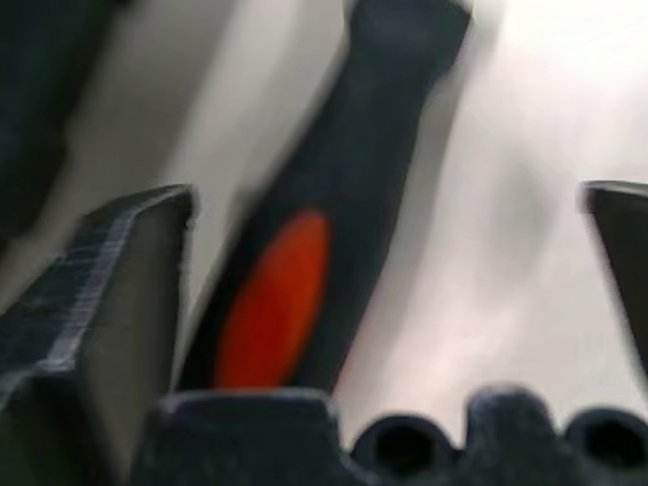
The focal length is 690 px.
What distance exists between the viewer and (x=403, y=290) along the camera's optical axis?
121mm

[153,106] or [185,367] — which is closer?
[185,367]

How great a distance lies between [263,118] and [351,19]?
0.025m

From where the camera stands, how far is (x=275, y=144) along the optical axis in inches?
4.90

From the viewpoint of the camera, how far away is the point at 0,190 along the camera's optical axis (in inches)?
4.34

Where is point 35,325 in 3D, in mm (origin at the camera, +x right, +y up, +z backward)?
(-27, -8, -65)

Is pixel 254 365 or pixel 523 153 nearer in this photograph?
pixel 254 365

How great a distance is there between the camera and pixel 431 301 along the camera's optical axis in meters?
0.121

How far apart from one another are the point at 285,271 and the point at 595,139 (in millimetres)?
64

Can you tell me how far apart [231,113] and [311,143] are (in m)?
0.020

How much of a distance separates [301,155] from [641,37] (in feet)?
0.235

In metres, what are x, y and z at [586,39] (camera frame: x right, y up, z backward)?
(0.051, 0.040, -0.129)

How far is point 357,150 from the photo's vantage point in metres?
0.114

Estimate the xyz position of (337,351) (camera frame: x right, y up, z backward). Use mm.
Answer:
(2, -17, -108)

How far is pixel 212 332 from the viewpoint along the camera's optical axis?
4.03 inches

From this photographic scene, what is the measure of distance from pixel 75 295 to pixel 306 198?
4.8cm

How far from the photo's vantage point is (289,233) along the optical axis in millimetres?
108

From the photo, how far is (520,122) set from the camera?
126 millimetres

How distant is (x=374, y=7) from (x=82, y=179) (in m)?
0.062

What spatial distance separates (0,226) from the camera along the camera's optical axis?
0.114m
